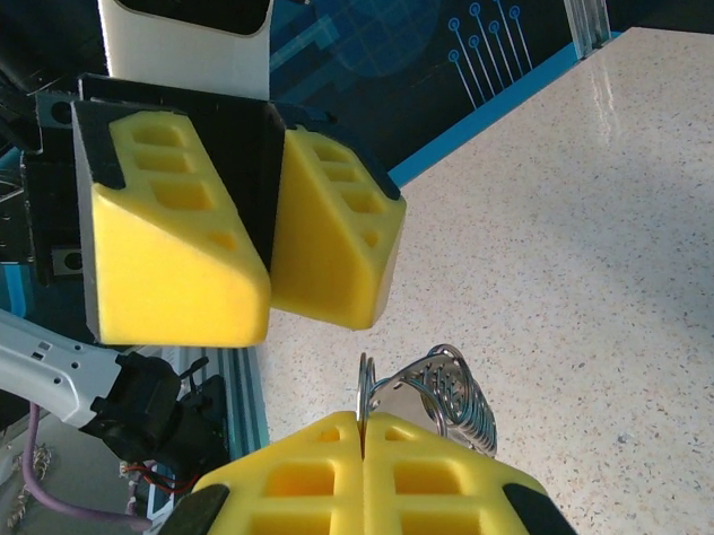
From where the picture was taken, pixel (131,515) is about 461 millimetres away.
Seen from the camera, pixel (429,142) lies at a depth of 737 millimetres.
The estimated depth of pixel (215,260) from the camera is 79 millimetres.
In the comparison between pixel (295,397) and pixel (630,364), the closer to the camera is pixel (630,364).
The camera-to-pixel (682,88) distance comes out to 503 millimetres.
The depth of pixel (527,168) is 553 millimetres.
